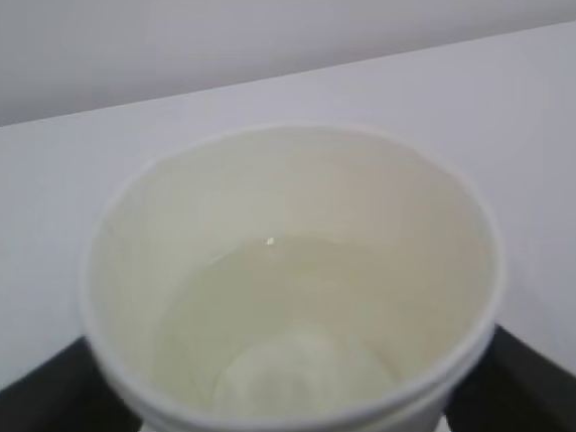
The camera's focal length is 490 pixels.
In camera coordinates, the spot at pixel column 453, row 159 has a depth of two hundred fifty-one millimetres.
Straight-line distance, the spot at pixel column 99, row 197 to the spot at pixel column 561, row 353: two hundred ten millimetres.
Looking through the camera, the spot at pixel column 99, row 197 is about two hundred fifty millimetres away.
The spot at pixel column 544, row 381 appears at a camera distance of eighty-two millimetres.
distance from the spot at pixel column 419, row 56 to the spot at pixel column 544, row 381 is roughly three hundred fifteen millimetres
